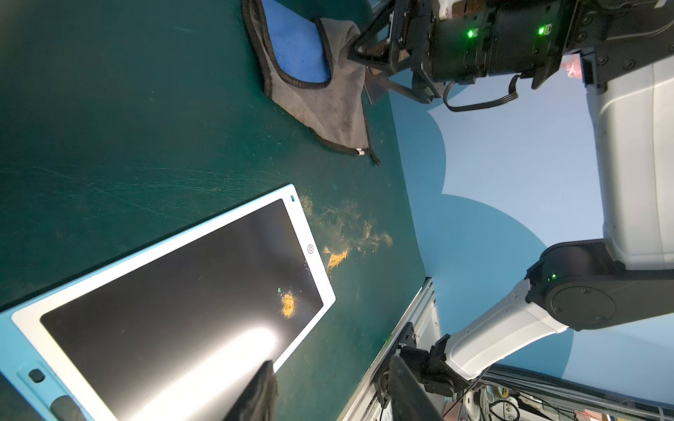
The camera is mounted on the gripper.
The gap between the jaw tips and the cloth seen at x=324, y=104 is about 39cm.
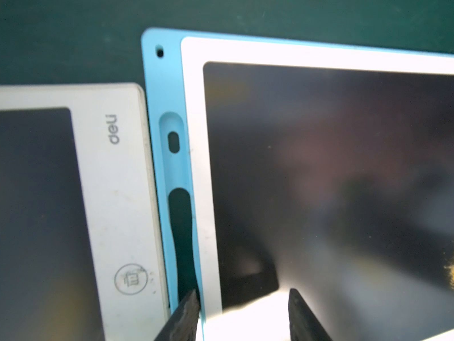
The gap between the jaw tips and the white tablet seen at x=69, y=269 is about 8cm.
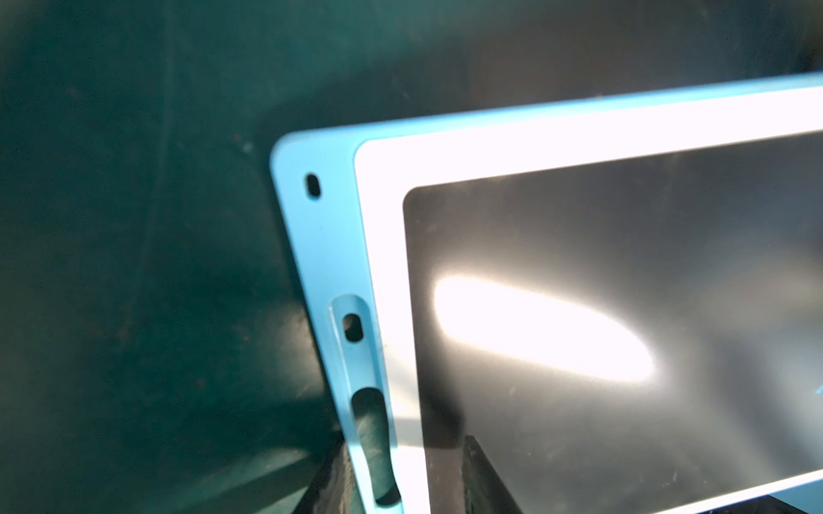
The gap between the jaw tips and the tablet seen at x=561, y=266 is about 7cm.
